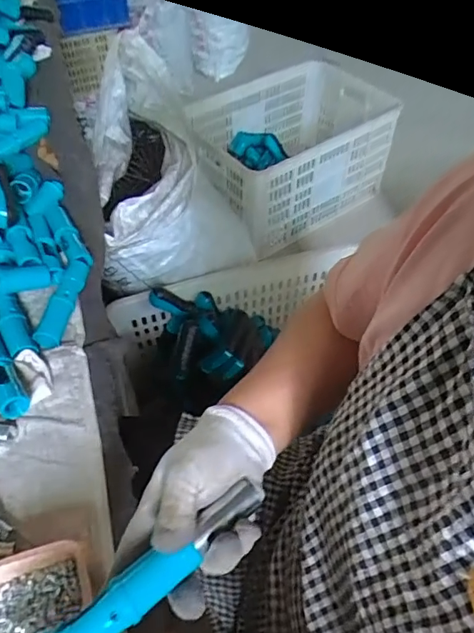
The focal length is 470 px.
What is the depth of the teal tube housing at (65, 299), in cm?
58.9
